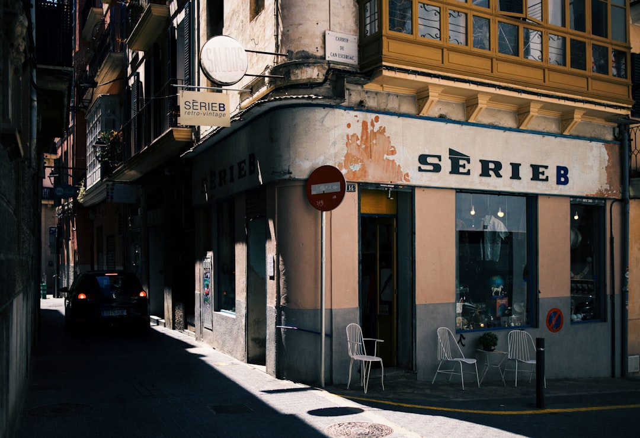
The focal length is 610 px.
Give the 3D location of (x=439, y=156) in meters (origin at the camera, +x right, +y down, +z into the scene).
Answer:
(2.09, -1.10, 10.76)

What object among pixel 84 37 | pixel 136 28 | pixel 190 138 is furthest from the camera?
pixel 84 37

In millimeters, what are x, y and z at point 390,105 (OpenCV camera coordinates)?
(1187, -1924, 10383)

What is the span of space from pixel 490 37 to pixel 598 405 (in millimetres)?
6408

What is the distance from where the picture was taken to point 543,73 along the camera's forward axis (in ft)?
37.8

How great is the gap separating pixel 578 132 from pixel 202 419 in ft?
31.3

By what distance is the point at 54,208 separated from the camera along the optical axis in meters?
42.7

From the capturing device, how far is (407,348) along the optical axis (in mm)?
10461

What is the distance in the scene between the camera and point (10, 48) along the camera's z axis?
519 cm

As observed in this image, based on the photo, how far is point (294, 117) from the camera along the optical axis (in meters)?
9.77

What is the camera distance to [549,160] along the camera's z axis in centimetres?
1218

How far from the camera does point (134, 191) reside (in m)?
20.7

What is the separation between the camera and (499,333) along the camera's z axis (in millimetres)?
11469

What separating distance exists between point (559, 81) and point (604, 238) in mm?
3648

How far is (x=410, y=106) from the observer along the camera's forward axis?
34.8ft

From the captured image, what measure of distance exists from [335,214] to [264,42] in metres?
3.38

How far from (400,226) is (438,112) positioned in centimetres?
214

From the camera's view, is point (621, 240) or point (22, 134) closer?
point (22, 134)

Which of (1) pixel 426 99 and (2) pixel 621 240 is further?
(2) pixel 621 240

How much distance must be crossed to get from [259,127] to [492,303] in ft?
18.0

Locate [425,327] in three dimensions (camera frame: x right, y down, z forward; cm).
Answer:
(180, 185, 1049)

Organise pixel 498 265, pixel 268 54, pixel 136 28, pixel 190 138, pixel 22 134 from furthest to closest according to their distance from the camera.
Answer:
pixel 136 28, pixel 190 138, pixel 498 265, pixel 268 54, pixel 22 134

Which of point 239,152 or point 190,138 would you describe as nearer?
point 239,152
